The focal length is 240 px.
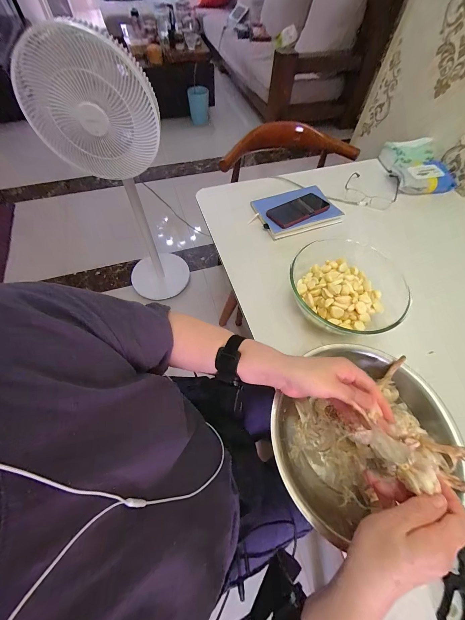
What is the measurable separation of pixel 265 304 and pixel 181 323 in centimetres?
27.8

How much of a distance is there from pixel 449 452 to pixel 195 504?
1.116 feet

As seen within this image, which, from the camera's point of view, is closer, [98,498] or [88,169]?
[98,498]

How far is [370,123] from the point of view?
931mm

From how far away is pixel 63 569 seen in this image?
0.527 feet

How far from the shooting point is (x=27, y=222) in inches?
64.44

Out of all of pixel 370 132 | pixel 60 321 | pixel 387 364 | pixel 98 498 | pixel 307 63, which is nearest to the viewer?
pixel 98 498

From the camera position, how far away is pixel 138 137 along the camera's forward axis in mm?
701

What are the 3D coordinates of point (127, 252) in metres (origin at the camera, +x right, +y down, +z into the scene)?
(-0.632, -0.346, 1.463)

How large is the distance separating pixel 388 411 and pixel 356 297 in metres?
0.23

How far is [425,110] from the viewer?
75.0 cm

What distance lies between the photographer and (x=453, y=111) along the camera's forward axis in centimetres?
68.9

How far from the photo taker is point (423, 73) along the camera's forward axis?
2.419ft

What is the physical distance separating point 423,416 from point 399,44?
1087 mm

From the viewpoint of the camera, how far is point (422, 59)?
72.3cm

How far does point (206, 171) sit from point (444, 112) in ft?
5.04

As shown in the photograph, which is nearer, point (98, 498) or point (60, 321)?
point (98, 498)

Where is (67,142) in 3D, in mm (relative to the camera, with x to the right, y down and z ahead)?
(-479, -488, 709)

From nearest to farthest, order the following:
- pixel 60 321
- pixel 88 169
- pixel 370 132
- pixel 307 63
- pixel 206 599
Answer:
pixel 60 321
pixel 206 599
pixel 88 169
pixel 370 132
pixel 307 63

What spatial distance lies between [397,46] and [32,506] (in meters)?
1.31

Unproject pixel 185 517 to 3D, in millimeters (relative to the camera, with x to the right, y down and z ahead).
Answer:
(-58, 253, 296)

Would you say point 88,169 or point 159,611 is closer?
point 159,611

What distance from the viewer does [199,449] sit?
0.37 metres
